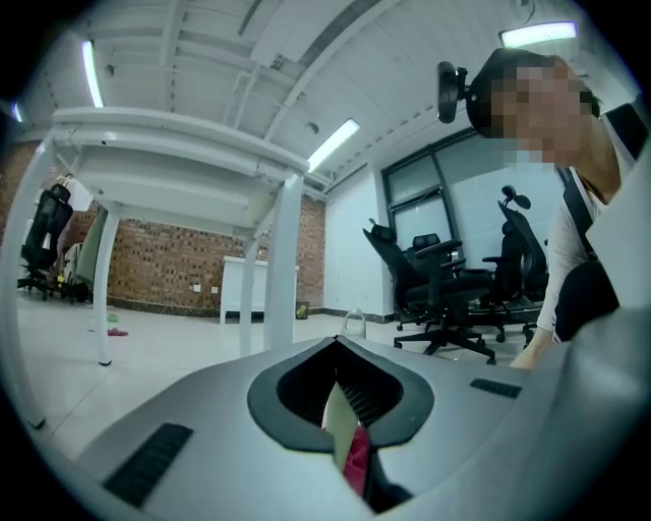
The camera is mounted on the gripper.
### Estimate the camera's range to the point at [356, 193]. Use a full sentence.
The point at [356, 193] lies at roughly 262.8 cm from the camera.

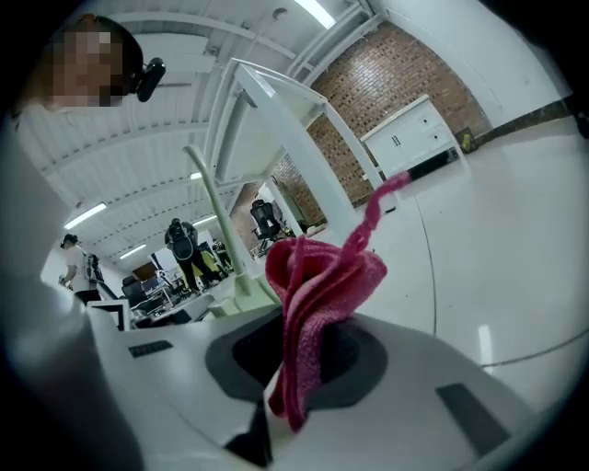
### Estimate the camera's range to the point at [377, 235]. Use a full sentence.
The point at [377, 235] lies at roughly 41.5 cm from the camera.

